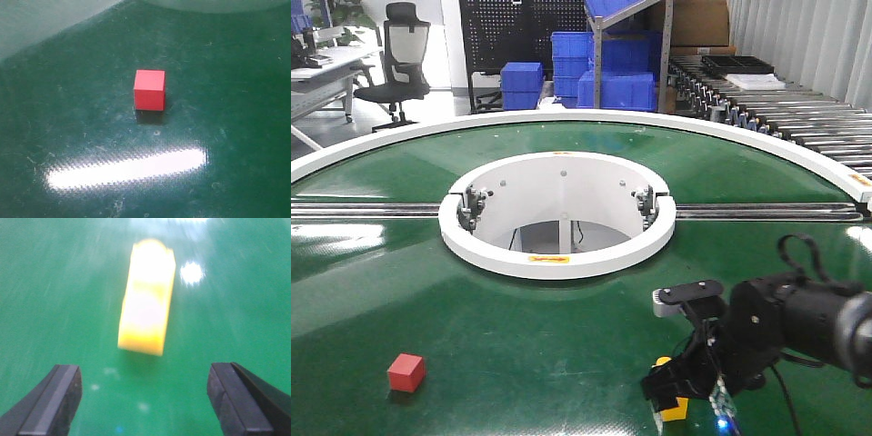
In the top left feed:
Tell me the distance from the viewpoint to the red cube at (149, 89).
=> 41.8 cm
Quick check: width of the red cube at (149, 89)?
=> 3.7 cm
